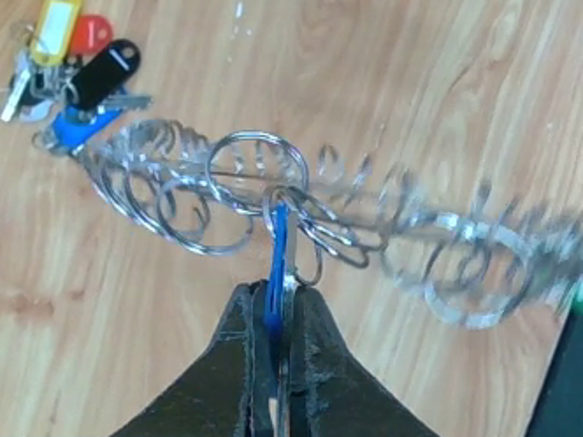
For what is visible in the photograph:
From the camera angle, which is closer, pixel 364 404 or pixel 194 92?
pixel 364 404

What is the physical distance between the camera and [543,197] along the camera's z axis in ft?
1.251

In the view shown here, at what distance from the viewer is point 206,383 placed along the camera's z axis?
0.094 meters

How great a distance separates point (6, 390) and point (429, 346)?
251 millimetres

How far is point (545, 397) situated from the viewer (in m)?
0.386

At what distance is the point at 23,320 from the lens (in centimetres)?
44.6

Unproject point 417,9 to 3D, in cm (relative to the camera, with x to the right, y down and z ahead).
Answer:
(6.4, -10.7, 38.9)

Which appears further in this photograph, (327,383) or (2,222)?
(2,222)

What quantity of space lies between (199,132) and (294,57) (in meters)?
0.065

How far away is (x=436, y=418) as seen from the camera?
39.9 cm

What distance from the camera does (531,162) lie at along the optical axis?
1.252 ft

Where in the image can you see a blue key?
(280, 243)

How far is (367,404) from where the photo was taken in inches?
3.50

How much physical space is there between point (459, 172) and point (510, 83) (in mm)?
51

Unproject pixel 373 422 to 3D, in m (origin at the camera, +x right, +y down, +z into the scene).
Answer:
(0.009, 0.022, 0.083)

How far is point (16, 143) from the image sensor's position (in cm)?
44.1

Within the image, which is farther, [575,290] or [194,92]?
[194,92]

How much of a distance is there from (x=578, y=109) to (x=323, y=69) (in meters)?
0.130
